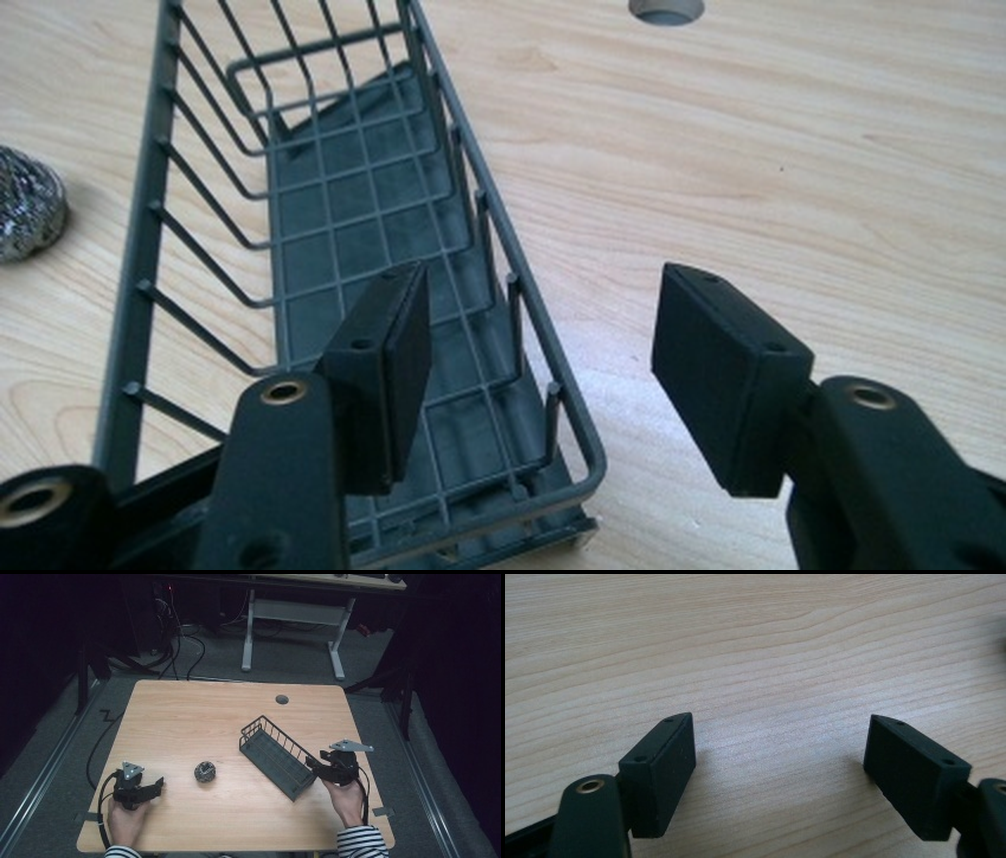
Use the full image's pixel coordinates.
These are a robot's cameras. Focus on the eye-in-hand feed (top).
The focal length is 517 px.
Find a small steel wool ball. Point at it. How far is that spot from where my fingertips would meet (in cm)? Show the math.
Where the fingertips would meet: at (542, 325), depth: about 11.2 cm
Small steel wool ball: at (27, 219), depth: about 24.8 cm
Ahead = object depth - fingertip depth = 24.8 - 11.2 = 13.6 cm
Right of the fingertips: about -23.8 cm
Down from the fingertips: about -4.1 cm
Straight-line distance = sqrt(ahead^2 + right^2 + down^2) = sqrt(13.6^2 + (-23.8)^2 + (-4.1)^2) = 27.7 cm
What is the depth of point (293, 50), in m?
0.239
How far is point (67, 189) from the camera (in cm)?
29.0
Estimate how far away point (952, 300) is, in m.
0.209
